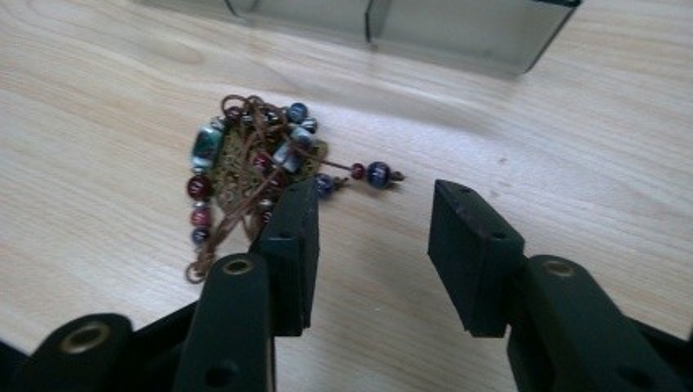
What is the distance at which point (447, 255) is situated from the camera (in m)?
0.090

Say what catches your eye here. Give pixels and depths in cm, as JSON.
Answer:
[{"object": "beaded jewelry", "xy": [252, 160], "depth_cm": 13.2}]

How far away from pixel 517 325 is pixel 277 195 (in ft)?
0.298

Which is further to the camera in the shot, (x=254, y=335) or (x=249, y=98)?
(x=249, y=98)

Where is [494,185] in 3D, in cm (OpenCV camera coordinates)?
(5.5, -0.4, 13.2)

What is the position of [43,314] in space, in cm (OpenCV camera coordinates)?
(-11.6, 4.6, 13.5)

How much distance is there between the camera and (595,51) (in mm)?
141

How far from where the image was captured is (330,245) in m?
0.132

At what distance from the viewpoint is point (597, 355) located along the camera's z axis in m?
0.048

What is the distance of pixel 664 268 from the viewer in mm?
120

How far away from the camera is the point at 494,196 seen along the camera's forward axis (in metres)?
0.131

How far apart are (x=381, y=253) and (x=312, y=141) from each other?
0.164 feet

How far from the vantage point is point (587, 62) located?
14.0 cm

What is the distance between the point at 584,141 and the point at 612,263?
46 millimetres

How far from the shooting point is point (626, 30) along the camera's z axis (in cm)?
14.2

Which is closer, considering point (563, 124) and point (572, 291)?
point (572, 291)

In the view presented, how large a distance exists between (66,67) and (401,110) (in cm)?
15.7

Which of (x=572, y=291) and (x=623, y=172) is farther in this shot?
(x=623, y=172)
